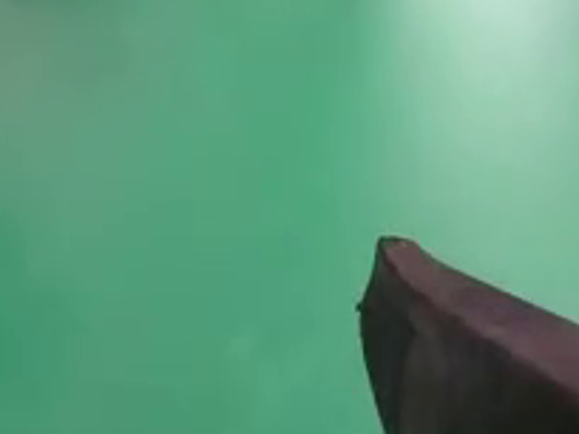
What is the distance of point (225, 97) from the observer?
24.8 centimetres

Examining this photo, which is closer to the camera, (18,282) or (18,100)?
(18,282)

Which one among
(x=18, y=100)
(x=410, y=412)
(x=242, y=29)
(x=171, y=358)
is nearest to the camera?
(x=410, y=412)

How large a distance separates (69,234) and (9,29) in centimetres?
8.0

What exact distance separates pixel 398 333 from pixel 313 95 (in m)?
0.160

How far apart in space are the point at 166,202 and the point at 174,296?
0.028 meters

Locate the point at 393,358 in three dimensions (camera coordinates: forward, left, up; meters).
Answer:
(0.103, -0.010, -0.015)

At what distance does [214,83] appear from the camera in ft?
0.823

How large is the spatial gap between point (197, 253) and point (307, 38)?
91mm

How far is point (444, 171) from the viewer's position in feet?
0.793

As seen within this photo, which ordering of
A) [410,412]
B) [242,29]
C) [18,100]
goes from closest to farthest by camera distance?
1. [410,412]
2. [18,100]
3. [242,29]

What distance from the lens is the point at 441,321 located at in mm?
92

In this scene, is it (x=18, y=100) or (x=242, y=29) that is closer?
(x=18, y=100)

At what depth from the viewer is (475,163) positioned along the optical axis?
24.6 centimetres

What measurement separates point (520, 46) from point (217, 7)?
88mm

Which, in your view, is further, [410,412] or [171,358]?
[171,358]

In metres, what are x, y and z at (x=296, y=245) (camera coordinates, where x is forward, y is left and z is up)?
(0.216, -0.001, -0.006)

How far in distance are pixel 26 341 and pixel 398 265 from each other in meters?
0.106

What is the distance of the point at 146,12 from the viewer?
268 mm

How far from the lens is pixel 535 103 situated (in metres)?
0.267

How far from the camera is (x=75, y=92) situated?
0.783 feet

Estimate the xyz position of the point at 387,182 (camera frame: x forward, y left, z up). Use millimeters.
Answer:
(236, -22, 9)

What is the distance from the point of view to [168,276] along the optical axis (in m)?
0.203
